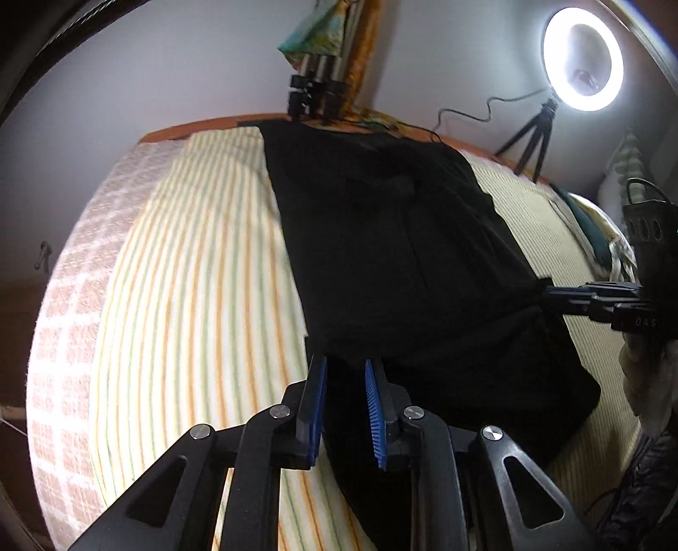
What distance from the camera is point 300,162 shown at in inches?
9.06

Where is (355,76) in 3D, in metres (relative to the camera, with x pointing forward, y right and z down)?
(0.282, 0.025, -0.319)

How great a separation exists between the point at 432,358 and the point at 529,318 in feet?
0.313

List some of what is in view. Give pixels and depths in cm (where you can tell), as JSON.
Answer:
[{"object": "garment", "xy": [394, 263], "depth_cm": 17.7}, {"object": "ring light", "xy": [584, 63]}, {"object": "striped bed", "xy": [203, 271], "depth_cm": 16.3}]

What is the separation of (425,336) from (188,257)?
0.562 feet

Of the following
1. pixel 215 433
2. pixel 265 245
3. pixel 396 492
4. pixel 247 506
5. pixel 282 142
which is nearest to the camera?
pixel 247 506

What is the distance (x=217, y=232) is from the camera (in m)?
0.183

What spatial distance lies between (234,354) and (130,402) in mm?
77

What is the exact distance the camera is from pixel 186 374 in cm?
12.6

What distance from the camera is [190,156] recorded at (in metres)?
0.236

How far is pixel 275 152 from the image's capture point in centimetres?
24.0

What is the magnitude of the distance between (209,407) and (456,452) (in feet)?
0.398

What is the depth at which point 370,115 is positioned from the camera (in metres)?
0.364

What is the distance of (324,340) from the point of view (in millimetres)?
142

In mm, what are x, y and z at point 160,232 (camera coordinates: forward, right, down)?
(175, -148, -51)

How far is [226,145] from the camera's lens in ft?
0.841

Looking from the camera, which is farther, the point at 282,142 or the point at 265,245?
the point at 282,142

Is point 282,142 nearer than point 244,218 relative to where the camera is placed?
No
